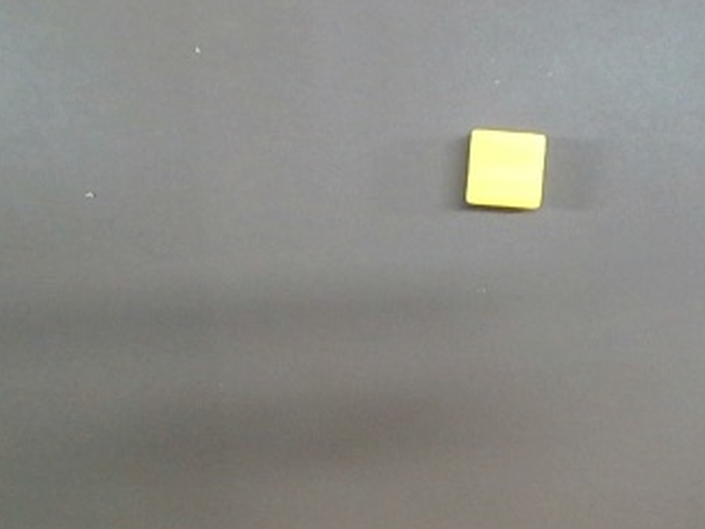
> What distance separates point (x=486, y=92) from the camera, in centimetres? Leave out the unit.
59.7
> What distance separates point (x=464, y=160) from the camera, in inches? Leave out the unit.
23.8
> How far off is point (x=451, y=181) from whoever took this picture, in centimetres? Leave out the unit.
60.9
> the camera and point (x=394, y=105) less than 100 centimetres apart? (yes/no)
Yes
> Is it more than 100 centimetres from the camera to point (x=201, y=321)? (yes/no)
No
